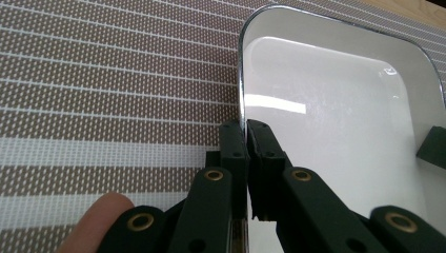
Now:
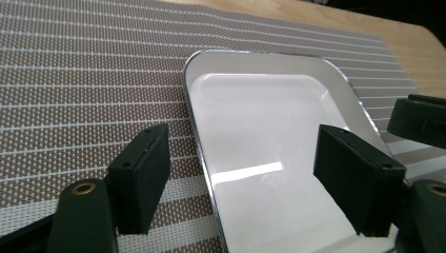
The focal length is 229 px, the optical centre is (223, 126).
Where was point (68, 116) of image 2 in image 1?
[107, 58]
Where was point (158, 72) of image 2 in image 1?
[205, 29]
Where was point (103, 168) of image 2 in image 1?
[136, 119]
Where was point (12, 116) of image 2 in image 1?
[52, 47]
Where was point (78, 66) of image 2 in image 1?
[123, 7]
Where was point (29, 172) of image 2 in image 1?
[63, 108]
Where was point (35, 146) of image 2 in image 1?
[71, 82]
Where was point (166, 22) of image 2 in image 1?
out of view
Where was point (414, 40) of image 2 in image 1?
out of view
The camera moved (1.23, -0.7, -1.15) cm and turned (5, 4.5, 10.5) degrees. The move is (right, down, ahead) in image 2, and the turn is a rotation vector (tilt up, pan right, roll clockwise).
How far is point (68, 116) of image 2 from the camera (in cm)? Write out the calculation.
In image 1: (107, 58)
Lens distortion: small
Without the rotation = (107, 58) rotated by (-5, -4.5, -10.5) degrees = (77, 101)
Disparity in y = 101 - 116 = -15 px
Pixels from centre = 101 - 126 = -25 px
Depth = (focal length * move down - pixels from centre * move ahead) / disparity = (229 * (-0.7) - (-25) * (-1.15)) / (-15) = (-160.3 - 28.75) / (-15) = -189.05 / (-15) = 12.6 cm
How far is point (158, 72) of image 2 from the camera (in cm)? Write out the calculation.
In image 1: (205, 29)
Lens distortion: small
Without the rotation = (205, 29) rotated by (-5, -4.5, -10.5) degrees = (172, 57)
Disparity in y = 57 - 72 = -15 px
Pixels from centre = 57 - 126 = -69 px
Depth = (focal length * move down - pixels from centre * move ahead) / disparity = (229 * (-0.7) - (-69) * (-1.15)) / (-15) = (-160.3 - 79.35) / (-15) = -239.65 / (-15) = 16.0 cm
